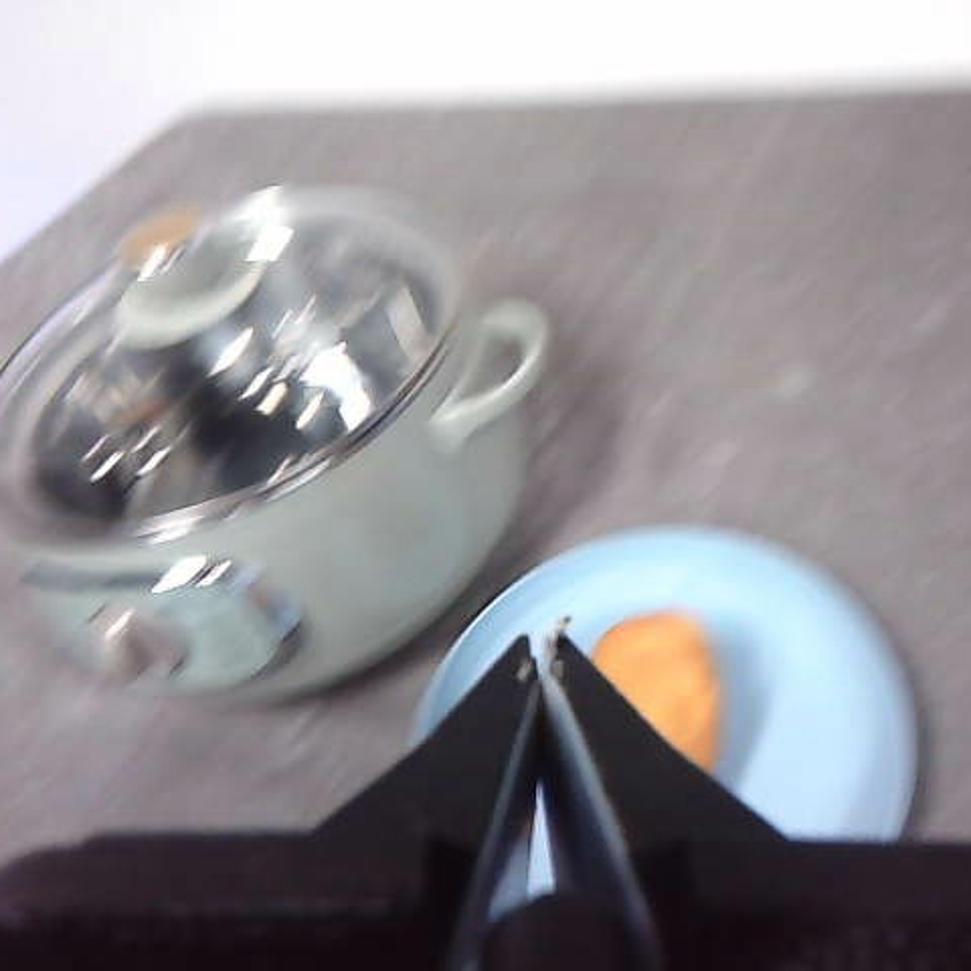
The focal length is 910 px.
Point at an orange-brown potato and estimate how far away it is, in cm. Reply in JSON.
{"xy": [654, 656], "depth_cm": 35.4}
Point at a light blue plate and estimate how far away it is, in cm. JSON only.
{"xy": [820, 729], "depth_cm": 37.5}
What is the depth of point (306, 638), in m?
0.396
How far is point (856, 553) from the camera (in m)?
0.434
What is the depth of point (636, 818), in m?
0.082
